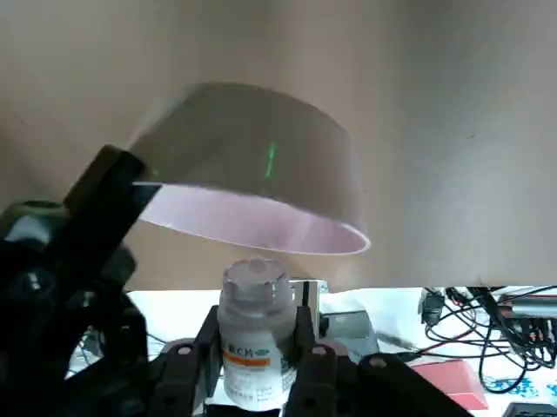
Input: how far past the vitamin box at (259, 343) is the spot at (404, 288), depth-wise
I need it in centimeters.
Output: 48.2 centimeters
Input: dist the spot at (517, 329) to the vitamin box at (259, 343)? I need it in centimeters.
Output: 66.7 centimeters
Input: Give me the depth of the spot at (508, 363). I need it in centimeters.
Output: 71.4 centimeters
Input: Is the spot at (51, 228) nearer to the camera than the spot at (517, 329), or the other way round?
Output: The spot at (51, 228)
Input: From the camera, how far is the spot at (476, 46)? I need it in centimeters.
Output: 32.4 centimeters
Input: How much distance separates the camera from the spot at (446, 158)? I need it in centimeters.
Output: 41.1 centimeters
